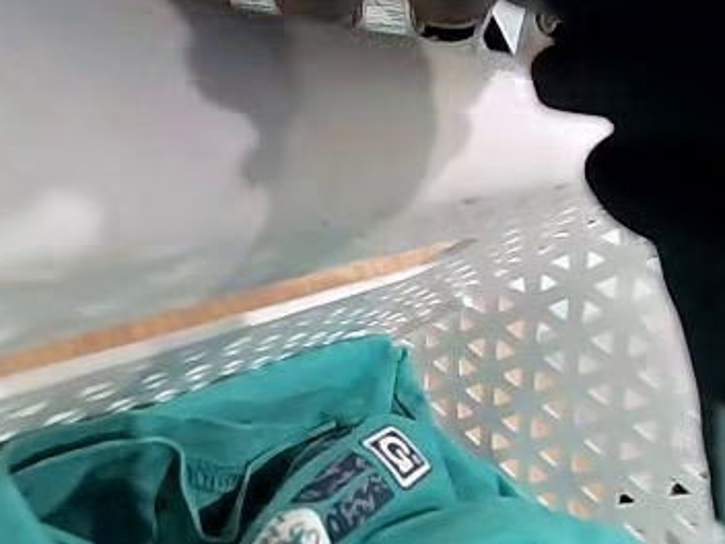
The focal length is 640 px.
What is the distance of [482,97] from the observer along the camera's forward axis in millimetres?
106

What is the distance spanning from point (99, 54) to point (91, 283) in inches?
1.02

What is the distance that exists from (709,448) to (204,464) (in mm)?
140

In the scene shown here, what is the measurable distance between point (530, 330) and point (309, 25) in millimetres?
189

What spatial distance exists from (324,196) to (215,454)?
119 mm

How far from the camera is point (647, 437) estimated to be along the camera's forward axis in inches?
8.74

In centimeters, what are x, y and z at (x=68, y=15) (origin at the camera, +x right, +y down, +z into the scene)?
(-2.7, -2.4, 6.1)

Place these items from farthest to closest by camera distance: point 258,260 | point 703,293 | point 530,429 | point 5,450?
point 530,429 → point 5,450 → point 258,260 → point 703,293

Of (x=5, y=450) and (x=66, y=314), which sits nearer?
(x=66, y=314)

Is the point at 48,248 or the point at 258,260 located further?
the point at 258,260

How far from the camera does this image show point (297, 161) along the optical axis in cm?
8.2

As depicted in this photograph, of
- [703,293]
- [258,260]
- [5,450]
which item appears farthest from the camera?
[5,450]

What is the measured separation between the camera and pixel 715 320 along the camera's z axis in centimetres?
6.1

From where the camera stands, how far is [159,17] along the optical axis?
68 mm

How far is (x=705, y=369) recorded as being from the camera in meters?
0.066

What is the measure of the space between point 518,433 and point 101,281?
209 millimetres

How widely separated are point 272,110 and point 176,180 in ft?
0.049

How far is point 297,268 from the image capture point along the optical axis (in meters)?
0.110

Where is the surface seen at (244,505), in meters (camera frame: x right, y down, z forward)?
(-0.032, 0.064, 0.181)

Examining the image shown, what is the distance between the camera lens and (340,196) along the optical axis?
91 mm

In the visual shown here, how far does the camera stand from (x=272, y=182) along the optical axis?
8.0 centimetres

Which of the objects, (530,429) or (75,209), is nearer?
(75,209)

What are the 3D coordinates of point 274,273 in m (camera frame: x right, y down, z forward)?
(-0.014, 0.000, 0.105)
